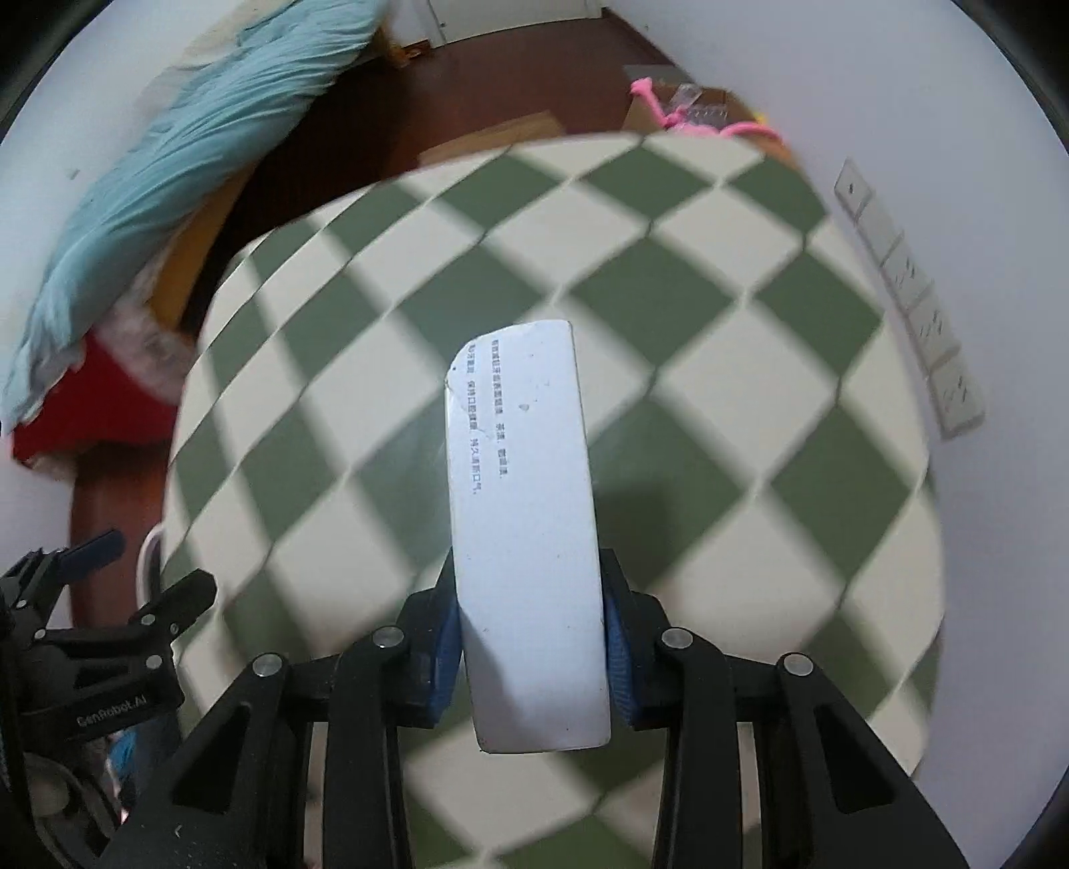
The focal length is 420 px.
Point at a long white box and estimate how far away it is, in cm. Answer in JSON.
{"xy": [525, 509], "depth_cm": 9.8}
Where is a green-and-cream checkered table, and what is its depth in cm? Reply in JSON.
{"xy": [769, 375], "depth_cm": 19.1}
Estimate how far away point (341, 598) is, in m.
0.204
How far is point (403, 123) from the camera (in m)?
1.053
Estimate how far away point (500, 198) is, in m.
0.258
